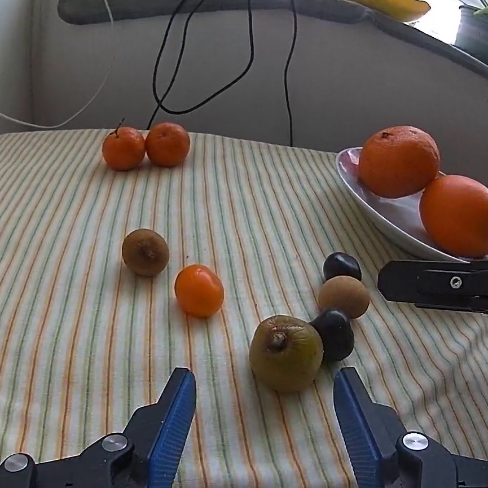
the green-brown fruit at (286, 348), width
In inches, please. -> 1.2 inches.
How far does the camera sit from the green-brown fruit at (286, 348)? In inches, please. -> 5.3 inches.
